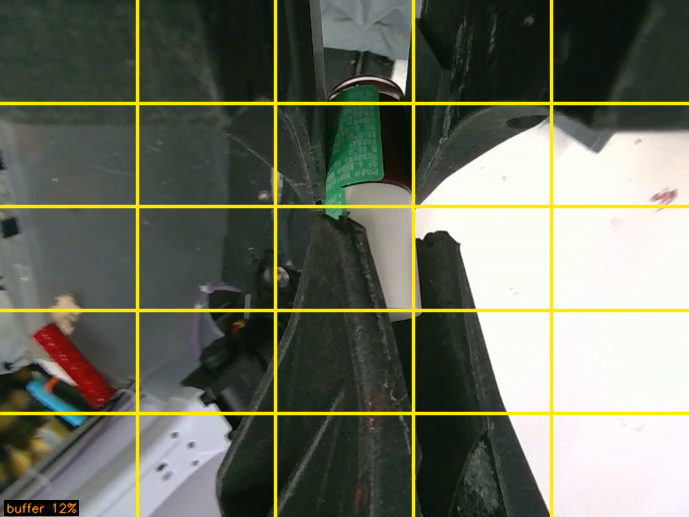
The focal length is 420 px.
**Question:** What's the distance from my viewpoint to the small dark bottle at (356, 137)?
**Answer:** Approx. 117 millimeters

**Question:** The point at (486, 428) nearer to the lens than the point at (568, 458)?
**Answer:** Yes

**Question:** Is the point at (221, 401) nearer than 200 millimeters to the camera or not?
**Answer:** No

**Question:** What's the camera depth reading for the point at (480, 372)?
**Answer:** Approx. 94 millimeters

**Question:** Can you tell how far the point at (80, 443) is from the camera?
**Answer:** Approx. 645 millimeters

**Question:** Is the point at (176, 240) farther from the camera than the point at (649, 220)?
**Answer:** Yes

